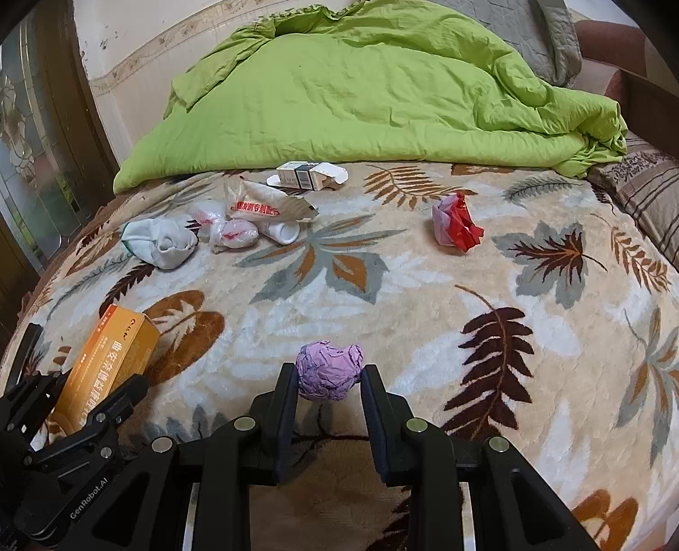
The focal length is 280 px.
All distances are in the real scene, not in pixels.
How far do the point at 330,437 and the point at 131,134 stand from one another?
4.538 feet

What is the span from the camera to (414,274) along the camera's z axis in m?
0.234

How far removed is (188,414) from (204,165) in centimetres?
52.5

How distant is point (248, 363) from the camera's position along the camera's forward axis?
0.182 m

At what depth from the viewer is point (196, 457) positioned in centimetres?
6.0

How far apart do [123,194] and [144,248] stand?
0.551 m

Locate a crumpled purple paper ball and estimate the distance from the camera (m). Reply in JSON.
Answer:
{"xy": [330, 369], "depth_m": 0.117}

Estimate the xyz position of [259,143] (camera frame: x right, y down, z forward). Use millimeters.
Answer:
(-152, -260, 478)

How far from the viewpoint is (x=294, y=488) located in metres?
0.114

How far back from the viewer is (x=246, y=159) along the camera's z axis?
0.493 meters

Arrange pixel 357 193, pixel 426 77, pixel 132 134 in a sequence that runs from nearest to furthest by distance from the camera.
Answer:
1. pixel 357 193
2. pixel 426 77
3. pixel 132 134

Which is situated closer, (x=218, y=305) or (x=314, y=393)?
(x=314, y=393)

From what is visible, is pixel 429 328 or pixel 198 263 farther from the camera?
pixel 198 263

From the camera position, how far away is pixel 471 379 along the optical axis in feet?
0.493

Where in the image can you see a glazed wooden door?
(21,160)

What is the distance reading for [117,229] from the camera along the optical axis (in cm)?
43.1

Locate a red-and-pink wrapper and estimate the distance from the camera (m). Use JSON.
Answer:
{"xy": [456, 221], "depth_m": 0.228}

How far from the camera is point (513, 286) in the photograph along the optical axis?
0.207 meters

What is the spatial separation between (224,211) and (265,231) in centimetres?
6.1

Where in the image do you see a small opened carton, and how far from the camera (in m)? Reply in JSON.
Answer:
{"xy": [310, 176], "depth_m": 0.376}

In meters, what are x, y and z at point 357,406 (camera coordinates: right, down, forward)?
(0.011, 0.077, 0.149)

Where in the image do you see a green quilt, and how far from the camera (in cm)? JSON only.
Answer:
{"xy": [368, 88], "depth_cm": 46.9}
